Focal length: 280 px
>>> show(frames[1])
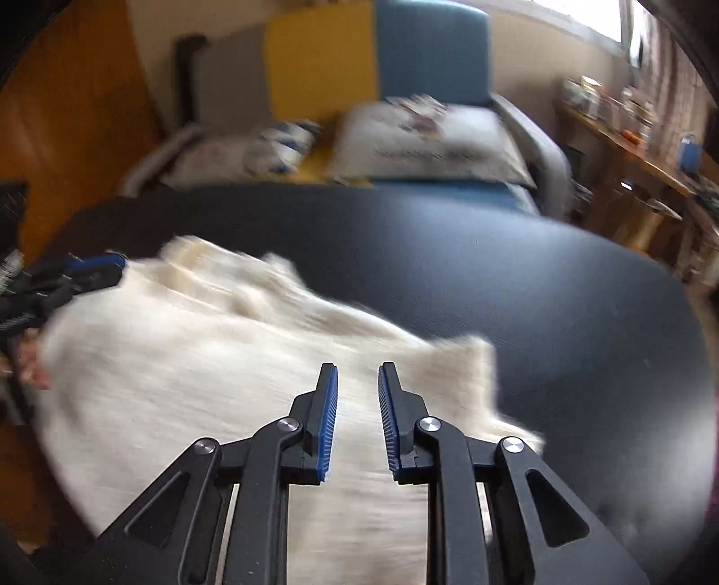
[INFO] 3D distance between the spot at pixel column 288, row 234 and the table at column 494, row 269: 21 centimeters
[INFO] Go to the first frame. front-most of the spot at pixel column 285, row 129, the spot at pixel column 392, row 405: the spot at pixel column 392, row 405
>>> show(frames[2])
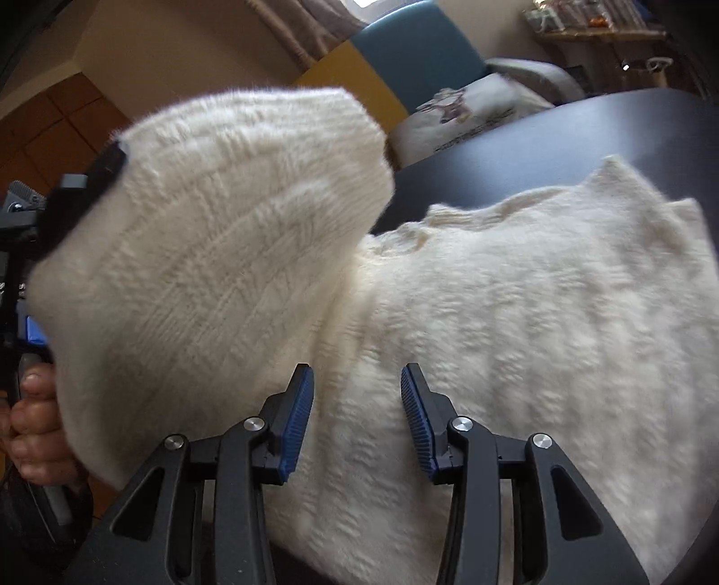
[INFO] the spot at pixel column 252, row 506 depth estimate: 5 centimeters
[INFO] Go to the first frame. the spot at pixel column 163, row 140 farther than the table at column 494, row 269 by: 92 centimeters
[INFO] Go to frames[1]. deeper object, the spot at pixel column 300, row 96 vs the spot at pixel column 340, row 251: the spot at pixel column 300, row 96
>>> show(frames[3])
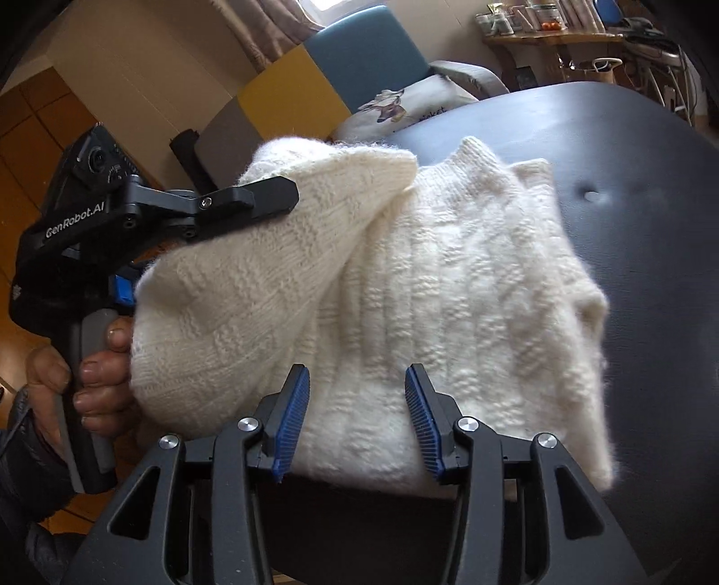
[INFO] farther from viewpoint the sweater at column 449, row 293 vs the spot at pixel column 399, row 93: the spot at pixel column 399, row 93
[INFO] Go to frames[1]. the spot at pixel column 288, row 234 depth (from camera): 28 centimeters
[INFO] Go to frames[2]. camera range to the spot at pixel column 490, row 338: 12 centimeters
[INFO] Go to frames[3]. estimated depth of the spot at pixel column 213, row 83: 101 centimeters
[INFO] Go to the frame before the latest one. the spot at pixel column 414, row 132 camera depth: 74 centimeters
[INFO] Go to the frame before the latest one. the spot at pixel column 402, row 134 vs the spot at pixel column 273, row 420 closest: the spot at pixel column 273, row 420
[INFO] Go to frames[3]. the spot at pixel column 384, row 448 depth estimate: 10 centimeters
